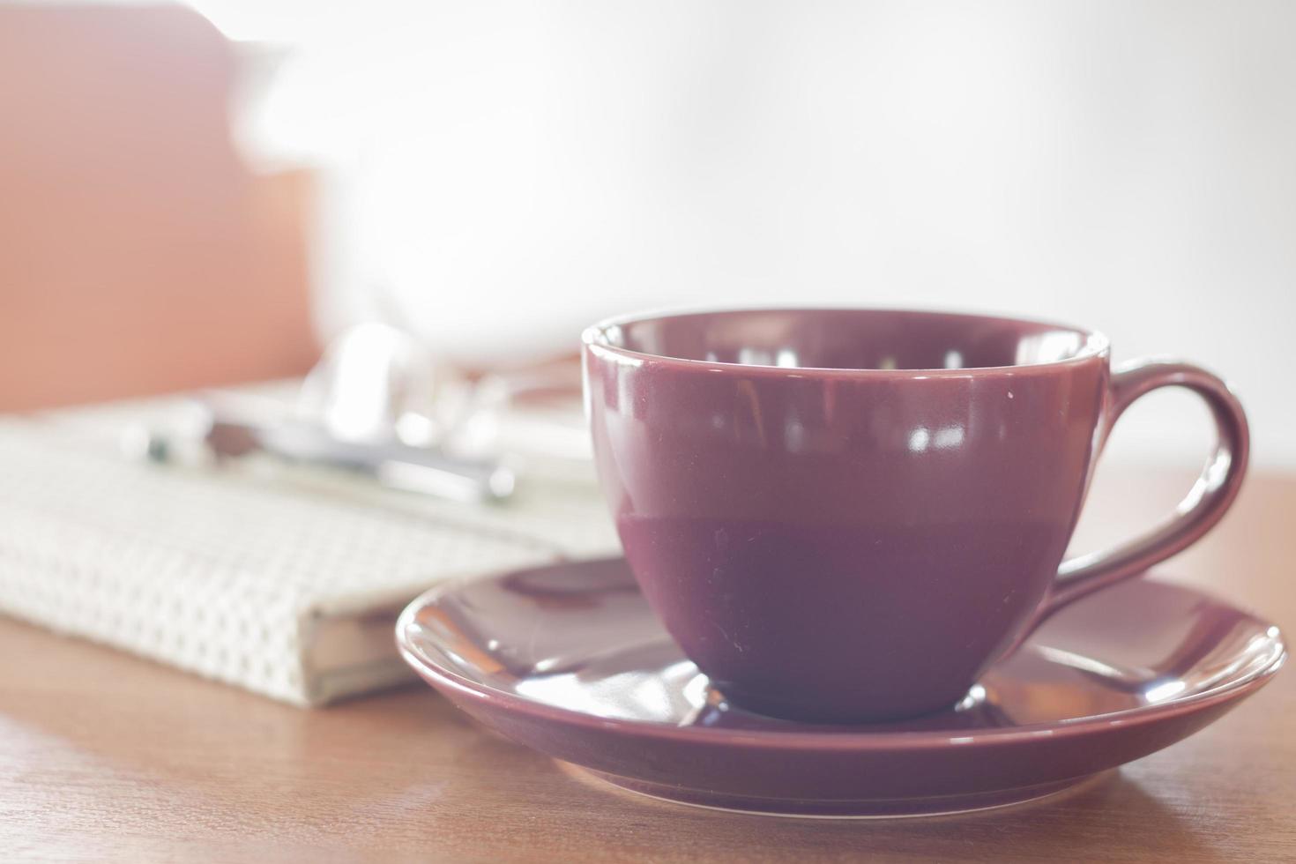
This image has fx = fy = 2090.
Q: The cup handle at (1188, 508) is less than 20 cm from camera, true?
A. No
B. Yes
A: A. No
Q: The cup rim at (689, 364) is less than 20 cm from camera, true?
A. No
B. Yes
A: A. No
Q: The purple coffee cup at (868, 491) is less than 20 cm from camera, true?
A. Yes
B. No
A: B. No
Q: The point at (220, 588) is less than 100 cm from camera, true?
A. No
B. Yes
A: B. Yes
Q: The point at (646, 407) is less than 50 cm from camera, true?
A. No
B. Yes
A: B. Yes
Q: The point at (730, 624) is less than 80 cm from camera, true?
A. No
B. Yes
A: B. Yes
